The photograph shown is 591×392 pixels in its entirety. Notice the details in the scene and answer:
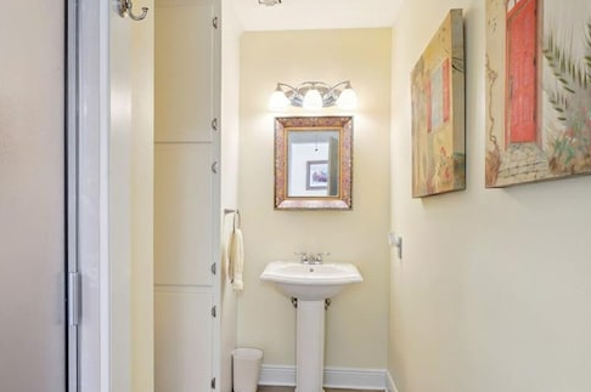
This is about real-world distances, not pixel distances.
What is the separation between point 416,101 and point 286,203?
121 centimetres

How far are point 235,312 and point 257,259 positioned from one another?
41cm

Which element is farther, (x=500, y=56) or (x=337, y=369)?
(x=337, y=369)

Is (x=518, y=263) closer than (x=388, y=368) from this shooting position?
Yes

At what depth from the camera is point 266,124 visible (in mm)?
2928

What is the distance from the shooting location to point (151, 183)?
4.87ft

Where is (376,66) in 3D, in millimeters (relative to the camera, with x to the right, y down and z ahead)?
(577, -931, 2918)

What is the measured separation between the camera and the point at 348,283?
2.45 meters

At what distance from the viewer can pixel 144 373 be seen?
137cm

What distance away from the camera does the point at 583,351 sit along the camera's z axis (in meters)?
0.75

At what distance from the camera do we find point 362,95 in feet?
9.57

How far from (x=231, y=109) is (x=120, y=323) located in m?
1.82

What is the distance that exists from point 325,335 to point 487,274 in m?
1.90

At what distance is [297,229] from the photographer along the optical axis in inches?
114

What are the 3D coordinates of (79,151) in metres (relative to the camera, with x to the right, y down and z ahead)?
(-0.59, -0.12, 1.07)

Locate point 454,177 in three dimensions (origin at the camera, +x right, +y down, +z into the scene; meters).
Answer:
(0.55, -0.06, 1.41)

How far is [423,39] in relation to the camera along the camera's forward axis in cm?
198

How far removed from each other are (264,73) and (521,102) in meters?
2.24

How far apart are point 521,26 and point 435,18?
3.02 feet

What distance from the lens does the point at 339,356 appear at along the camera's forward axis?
9.48 ft

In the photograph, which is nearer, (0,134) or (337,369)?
(0,134)

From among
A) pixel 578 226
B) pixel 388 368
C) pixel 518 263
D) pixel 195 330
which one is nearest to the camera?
pixel 578 226

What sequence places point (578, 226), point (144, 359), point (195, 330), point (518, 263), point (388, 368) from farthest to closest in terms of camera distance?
point (388, 368), point (195, 330), point (144, 359), point (518, 263), point (578, 226)
